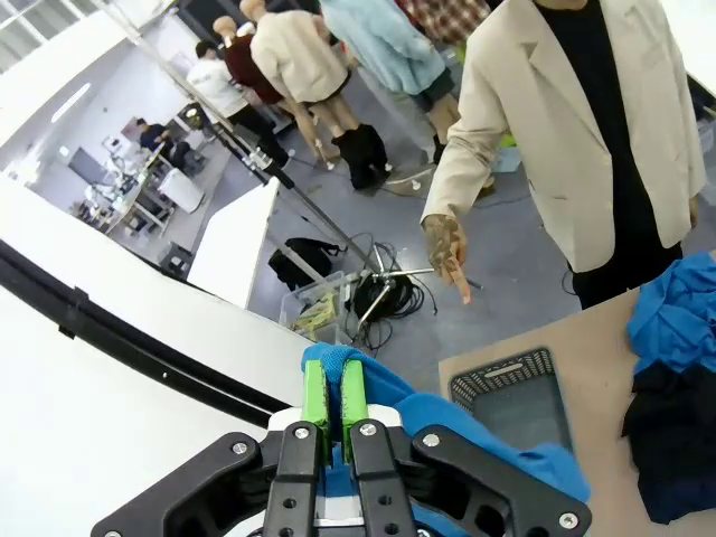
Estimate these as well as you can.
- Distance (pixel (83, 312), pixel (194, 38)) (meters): 6.60
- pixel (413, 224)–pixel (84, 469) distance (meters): 2.33
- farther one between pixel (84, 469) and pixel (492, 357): pixel (492, 357)
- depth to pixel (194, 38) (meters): 5.33
